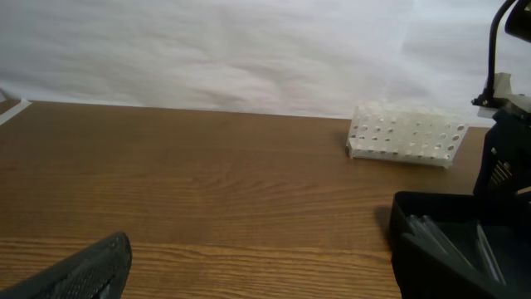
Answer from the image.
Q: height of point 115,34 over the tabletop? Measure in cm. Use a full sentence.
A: Measured up from the tabletop, point 115,34 is at 15.5 cm.
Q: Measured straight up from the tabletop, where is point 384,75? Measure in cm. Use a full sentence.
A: Measured up from the tabletop, point 384,75 is at 10.5 cm.
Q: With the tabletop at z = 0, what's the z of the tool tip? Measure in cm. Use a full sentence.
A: The tool tip's height over the tabletop is 17.3 cm.
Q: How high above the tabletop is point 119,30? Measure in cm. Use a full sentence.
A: Relative to the tabletop, the height of point 119,30 is 16.4 cm.
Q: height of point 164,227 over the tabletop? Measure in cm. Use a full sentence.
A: Relative to the tabletop, the height of point 164,227 is 0.0 cm.
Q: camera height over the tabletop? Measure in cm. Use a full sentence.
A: The lens's height over the tabletop is 25.3 cm.
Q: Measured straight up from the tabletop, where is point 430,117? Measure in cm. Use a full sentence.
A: Point 430,117 is 8.7 cm above the tabletop.
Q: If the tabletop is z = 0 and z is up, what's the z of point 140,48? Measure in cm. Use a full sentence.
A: Relative to the tabletop, the height of point 140,48 is 12.9 cm.
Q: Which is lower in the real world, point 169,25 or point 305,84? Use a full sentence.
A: The one that's lower is point 305,84.
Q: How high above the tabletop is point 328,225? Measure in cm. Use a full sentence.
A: Point 328,225 is 0.0 cm above the tabletop.
